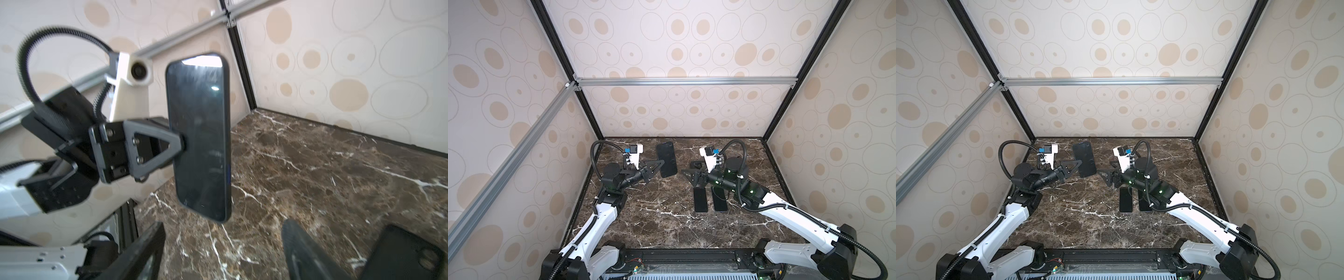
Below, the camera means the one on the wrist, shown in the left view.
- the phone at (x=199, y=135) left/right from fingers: Left 0.9 in.
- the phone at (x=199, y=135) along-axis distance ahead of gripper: 2.9 in.
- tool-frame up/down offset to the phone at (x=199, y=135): Up 0.9 in.
